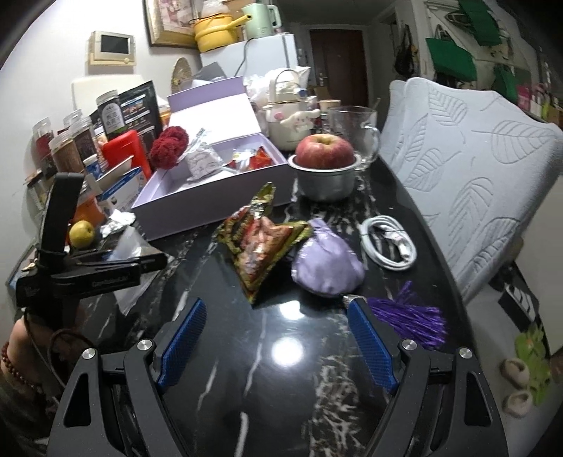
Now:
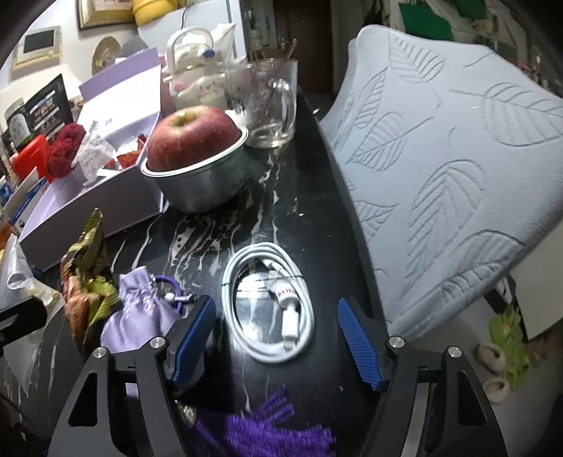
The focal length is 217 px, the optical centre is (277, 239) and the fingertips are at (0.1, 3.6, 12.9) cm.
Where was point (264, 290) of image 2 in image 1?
[382, 241]
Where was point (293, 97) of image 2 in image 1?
[378, 138]
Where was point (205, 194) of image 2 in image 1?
[337, 189]
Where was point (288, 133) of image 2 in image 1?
[371, 161]
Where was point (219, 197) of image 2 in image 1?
[343, 193]
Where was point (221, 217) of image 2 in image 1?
[342, 206]
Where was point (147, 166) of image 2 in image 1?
[297, 164]
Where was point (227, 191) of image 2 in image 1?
[348, 190]
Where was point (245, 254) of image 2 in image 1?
[370, 221]
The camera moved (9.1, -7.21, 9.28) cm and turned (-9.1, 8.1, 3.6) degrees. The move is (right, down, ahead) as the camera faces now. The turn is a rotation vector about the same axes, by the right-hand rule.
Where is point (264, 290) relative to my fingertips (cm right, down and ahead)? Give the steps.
Match in image 1: (382, 241)
Lens distortion: small
With the camera's turn undone = (382, 241) rotated by (9.1, -8.1, -3.6) degrees = (346, 202)
Parallax in y = 202 - 290 = -88 px
Pixels from centre = 202 - 239 = -37 px
Depth = (focal length * move down - pixels from centre * move ahead) / parallax = (217 * (-7.21) - (-37) * 9.28) / (-88) = (-1564.57 - (-343.36)) / (-88) = -1221.21 / (-88) = 13.9 cm
Right of the camera = (x - centre x) * depth / focal length = (264 - 277) * 13.9 / 217 = -0.8 cm
Down from the camera = (y - centre y) * depth / focal length = (290 - 239) * 13.9 / 217 = 3.3 cm
From the fingertips = (right, down, depth) - fingertips = (-0.8, 3.3, 13.9) - (0.1, 3.6, 12.9) = (-0.9, -0.3, 1.0) cm
Between the fingers? maybe
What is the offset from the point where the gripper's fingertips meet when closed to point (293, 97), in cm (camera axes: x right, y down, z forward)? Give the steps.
Match in image 1: (378, 138)
Lens distortion: too large to triangulate
Estimated depth ~ 18.1 cm
Right of the camera ~ 1.7 cm
Down from the camera ~ -14.1 cm
From the fingertips = (right, down, depth) - fingertips = (1.7, -14.1, 18.1) - (0.1, 3.6, 12.9) = (1.6, -17.7, 5.2) cm
Between the fingers? no
